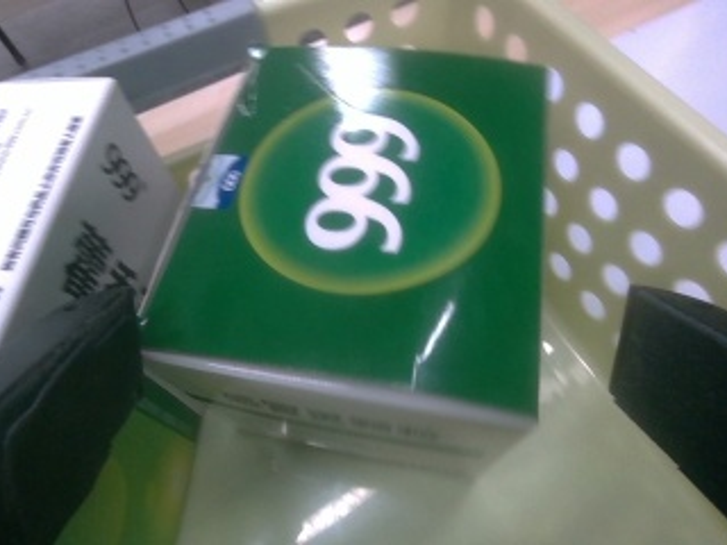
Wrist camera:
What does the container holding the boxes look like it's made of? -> Molded plastic
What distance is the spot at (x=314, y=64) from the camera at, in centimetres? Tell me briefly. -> Maybe 12.3 cm.
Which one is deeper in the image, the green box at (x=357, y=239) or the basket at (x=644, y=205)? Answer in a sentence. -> My answer is the basket.
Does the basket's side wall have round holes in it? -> Yes, the side wall has rows of round holes.
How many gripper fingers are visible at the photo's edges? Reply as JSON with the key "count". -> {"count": 2}
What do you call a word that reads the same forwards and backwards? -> A palindrome
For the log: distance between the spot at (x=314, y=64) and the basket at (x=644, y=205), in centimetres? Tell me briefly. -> Approximately 8.6 cm.
